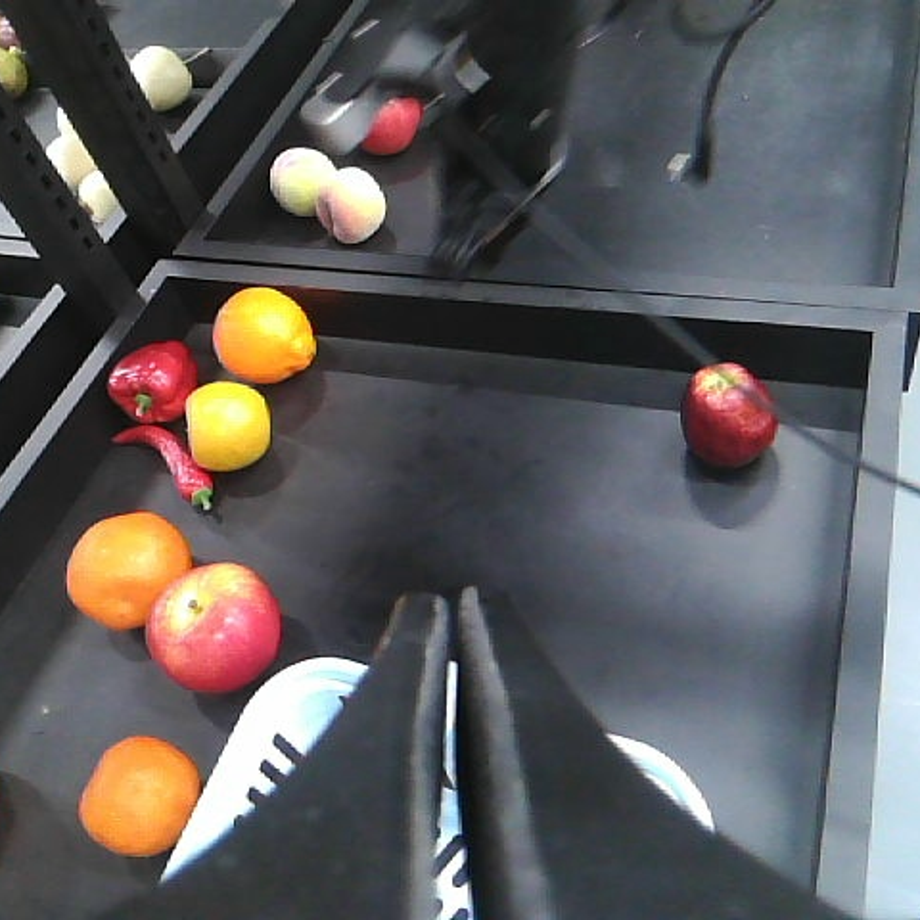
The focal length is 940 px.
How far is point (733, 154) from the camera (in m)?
1.025
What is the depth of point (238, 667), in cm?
69.9
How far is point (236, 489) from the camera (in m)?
0.877
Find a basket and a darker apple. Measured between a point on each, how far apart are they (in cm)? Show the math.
Basket: at (292, 736), depth ≈ 59.5 cm
Darker apple: at (727, 414), depth ≈ 71.3 cm
Offset in the image plane ≈ 36.9 cm
Depth offset = 71.3 - 59.5 = 11.8 cm
Distance = √(offset in the image plane² + depth offset²) = √(36.9² + 11.8²) = 38.7 cm
